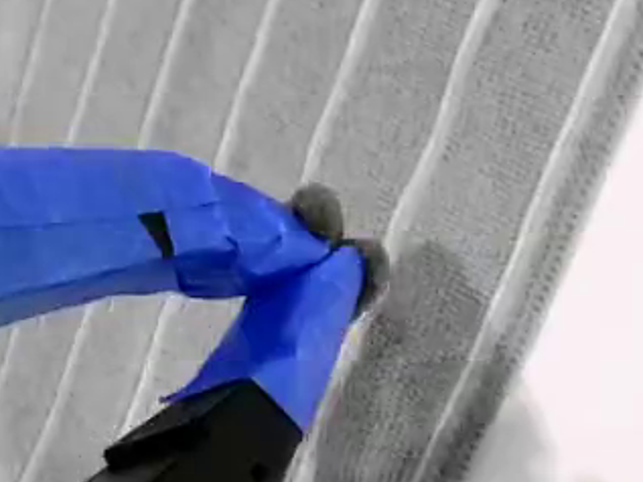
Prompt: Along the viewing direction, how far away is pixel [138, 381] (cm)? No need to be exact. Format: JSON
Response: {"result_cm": 22}

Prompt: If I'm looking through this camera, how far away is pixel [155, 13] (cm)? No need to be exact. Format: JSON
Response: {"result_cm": 21}

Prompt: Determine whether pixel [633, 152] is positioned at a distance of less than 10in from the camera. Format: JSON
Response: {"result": true}

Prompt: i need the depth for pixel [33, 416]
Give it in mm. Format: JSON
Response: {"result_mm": 248}

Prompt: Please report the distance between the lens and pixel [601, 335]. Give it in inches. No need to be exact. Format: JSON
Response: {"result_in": 6}

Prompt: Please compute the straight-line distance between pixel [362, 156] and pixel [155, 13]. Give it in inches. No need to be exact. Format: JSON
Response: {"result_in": 3}

